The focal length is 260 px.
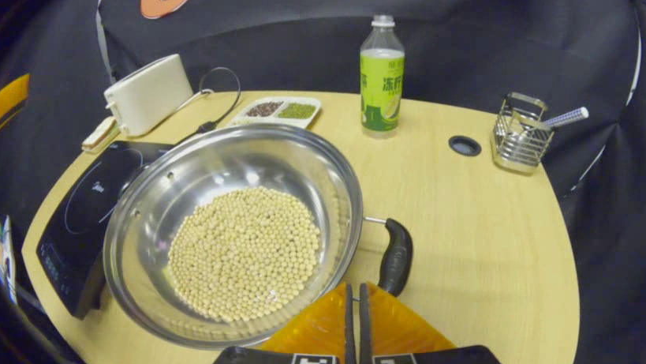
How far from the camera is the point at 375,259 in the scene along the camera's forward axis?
23.9 cm

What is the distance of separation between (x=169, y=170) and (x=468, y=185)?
0.38 meters

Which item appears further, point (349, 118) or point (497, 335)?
point (349, 118)

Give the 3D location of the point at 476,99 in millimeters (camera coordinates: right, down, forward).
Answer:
(384, -246, 528)

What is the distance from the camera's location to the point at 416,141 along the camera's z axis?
379 millimetres

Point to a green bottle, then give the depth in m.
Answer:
(382, 76), 0.314 m

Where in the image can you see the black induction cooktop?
[82,201]

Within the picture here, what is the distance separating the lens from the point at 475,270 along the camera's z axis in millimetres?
207

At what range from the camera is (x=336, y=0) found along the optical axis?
1.520ft

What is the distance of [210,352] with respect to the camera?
0.17m

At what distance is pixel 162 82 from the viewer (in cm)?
49.7

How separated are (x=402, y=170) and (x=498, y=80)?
438 mm

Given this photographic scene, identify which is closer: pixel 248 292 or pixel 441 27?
pixel 248 292

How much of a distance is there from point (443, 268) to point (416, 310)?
0.06 metres

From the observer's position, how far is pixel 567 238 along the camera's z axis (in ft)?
0.66

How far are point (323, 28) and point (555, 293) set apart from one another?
727 millimetres

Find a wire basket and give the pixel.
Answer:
(517, 135)

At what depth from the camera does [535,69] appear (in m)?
0.39

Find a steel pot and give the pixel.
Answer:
(192,167)

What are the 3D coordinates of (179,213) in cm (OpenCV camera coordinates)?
(-17.8, 4.2, 27.4)

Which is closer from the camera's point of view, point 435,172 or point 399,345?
point 399,345
